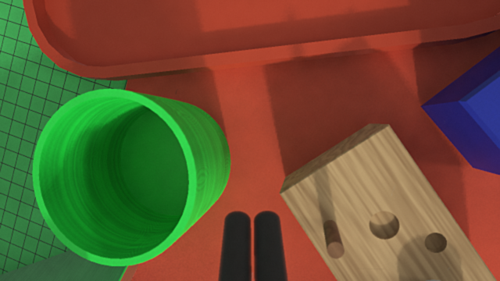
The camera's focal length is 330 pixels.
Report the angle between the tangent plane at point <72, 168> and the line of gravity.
0°
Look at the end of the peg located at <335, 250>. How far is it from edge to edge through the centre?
0.6cm
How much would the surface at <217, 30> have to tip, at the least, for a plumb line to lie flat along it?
90°
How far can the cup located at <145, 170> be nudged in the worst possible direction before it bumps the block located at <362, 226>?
2.9cm
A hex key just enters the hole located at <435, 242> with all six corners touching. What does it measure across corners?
0.8cm
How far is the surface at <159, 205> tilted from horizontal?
0°
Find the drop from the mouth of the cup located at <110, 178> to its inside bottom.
5.7cm
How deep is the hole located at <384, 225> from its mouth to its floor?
0.3cm
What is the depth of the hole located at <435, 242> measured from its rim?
0.4cm
